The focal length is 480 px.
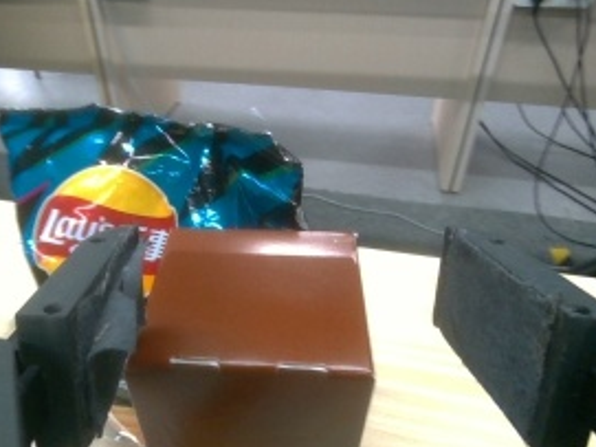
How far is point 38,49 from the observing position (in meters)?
1.51

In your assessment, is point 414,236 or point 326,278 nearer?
point 326,278

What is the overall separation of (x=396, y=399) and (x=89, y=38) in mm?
1532

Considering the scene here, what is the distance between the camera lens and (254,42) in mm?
1438

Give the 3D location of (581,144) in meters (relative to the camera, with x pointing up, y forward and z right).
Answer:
(0.302, 1.941, 1.074)

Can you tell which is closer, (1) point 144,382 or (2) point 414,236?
(1) point 144,382

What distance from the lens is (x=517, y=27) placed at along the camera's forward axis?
1329 millimetres

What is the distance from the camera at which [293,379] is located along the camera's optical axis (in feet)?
0.32

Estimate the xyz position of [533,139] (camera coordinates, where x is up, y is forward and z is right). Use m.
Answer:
(0.331, 1.995, 0.923)

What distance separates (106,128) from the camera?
0.19 metres

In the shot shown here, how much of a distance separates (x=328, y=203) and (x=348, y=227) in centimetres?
13.4

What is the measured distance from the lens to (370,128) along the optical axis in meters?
2.04

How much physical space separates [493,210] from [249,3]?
0.99 meters

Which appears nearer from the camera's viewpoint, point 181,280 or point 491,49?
point 181,280

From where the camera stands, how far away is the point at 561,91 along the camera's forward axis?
141.3cm

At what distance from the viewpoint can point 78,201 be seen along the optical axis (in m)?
0.18

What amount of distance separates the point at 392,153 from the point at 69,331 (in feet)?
6.19

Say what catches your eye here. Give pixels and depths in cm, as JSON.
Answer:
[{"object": "brown box", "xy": [254, 355], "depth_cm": 9.9}]
